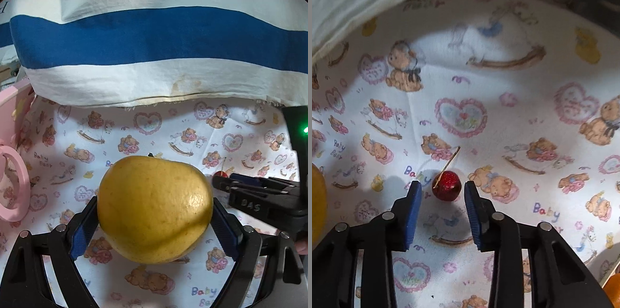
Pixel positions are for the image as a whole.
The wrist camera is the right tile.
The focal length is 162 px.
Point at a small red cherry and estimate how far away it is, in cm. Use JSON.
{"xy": [446, 186], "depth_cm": 12.6}
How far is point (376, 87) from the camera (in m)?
0.110
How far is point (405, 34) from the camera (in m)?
0.074
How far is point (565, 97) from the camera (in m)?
0.063
